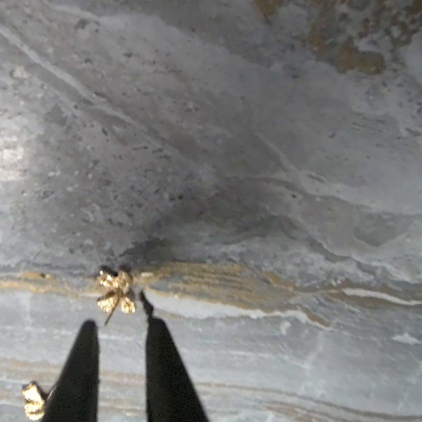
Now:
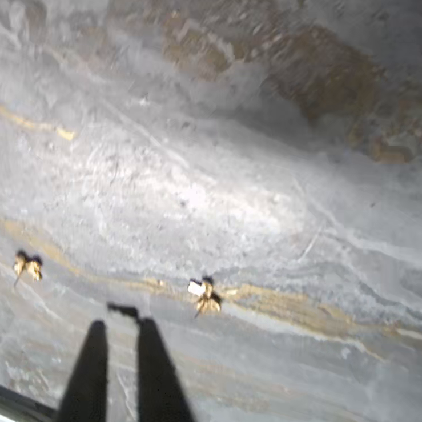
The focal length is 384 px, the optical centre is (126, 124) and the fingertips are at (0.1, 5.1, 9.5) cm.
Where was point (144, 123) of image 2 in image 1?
[11, 22]
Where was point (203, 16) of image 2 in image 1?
out of view
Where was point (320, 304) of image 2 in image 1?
[259, 273]
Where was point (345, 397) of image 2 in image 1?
[280, 378]
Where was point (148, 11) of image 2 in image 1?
out of view
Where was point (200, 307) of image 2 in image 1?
[105, 304]
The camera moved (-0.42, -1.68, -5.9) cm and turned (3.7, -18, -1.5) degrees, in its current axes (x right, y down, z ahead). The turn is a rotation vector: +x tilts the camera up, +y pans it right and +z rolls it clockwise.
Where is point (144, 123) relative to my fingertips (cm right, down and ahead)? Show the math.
In image 1: (11, 22)
Lens distortion: small
With the camera's turn undone = (11, 22) rotated by (-3.7, 18, 1.5) degrees = (138, 51)
Shift in y = 51 − 123 = -72 px
Pixels from centre = 51 − 124 = -73 px
Depth = (focal length × move down − pixels from centre × move ahead) / shift = (384 × (-1.68) − (-73) × (-5.9)) / (-72) = (-645.12 − 430.7) / (-72) = -1075.82 / (-72) = 14.9 cm
Right of the camera = (x − centre x) × depth / focal length = (144 − 126) × 14.9 / 384 = 0.7 cm
Down from the camera = (y − centre y) × depth / focal length = (123 − 124) × 14.9 / 384 = 0.0 cm
From the fingertips = (right, down, depth) − fingertips = (0.7, 0.0, 14.9) − (0.1, 5.1, 9.5) = (0.6, -5.1, 5.4) cm
Would closing now pinch that exact spot? no
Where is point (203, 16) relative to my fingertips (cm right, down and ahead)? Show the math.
In image 1: out of view, so can't triangulate
Depth by eye ≈ 14.2 cm
Right of the camera ≈ 2.8 cm
Down from the camera ≈ -3.7 cm
From the fingertips = (right, down, depth) − fingertips = (2.8, -3.7, 14.2) − (0.1, 5.1, 9.5) = (2.7, -8.8, 4.7) cm
Would closing now pinch that exact spot? no
